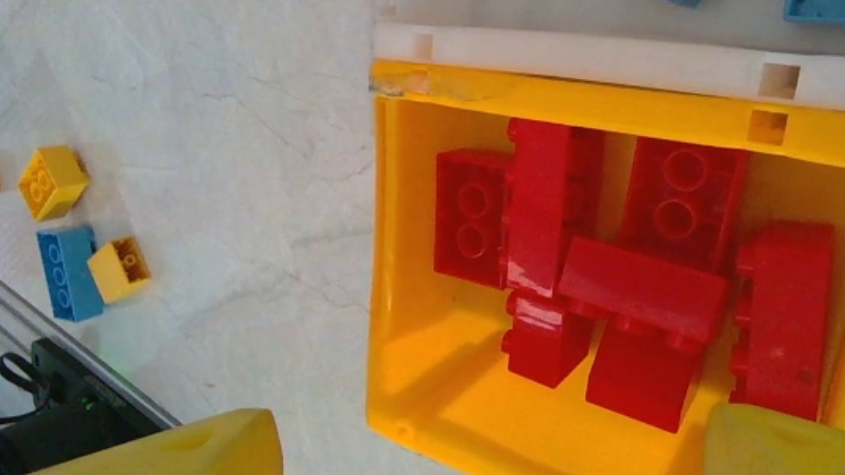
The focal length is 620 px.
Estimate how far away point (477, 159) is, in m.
0.225
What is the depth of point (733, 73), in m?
0.130
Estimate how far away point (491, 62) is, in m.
0.157
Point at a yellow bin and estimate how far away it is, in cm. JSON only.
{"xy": [443, 338], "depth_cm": 23.6}
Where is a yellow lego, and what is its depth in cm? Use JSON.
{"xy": [53, 182], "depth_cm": 40.5}
